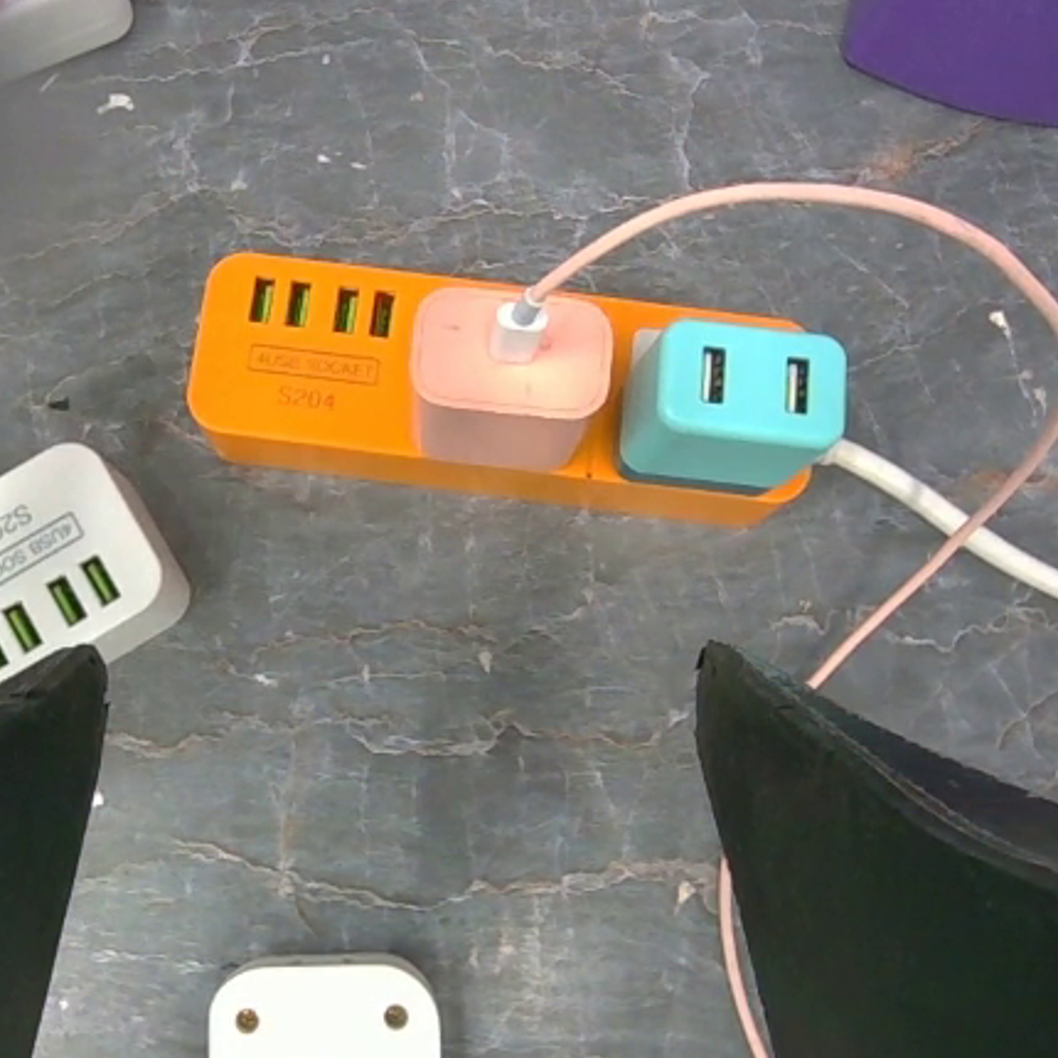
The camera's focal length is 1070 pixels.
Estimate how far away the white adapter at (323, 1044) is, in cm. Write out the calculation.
Real size ≈ 5.6 cm
Edges: (207, 1044), (439, 1044)
Apparent size = 439 - 207 = 232 px
Distance from the camera = focal length × real size / apparent size = 1070 × 5.6 / 232 = 25.8 cm
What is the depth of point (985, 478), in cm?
29.6
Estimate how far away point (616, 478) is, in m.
0.267
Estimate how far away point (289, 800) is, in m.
0.280
